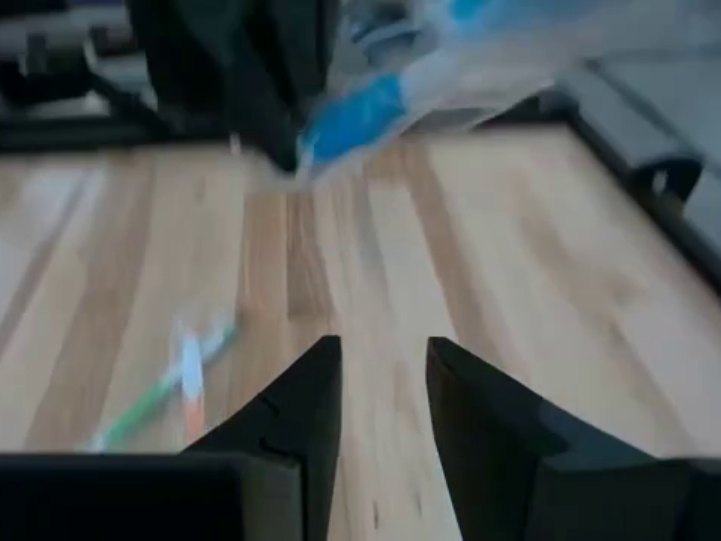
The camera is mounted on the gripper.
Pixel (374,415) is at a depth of 33.5 cm.
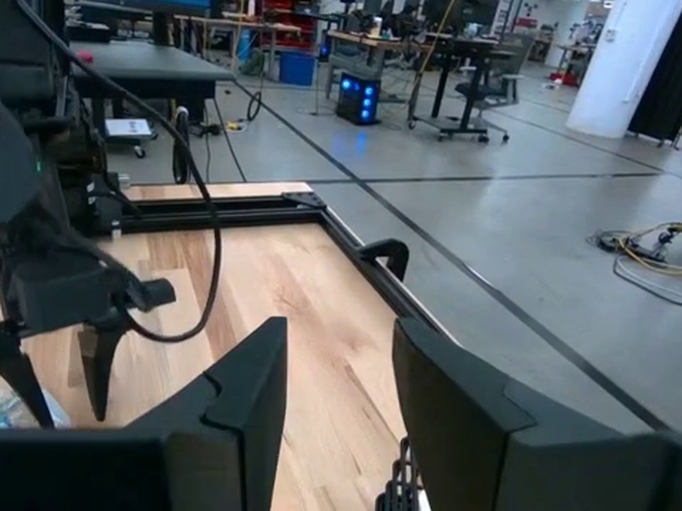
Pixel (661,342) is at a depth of 222.3 cm.
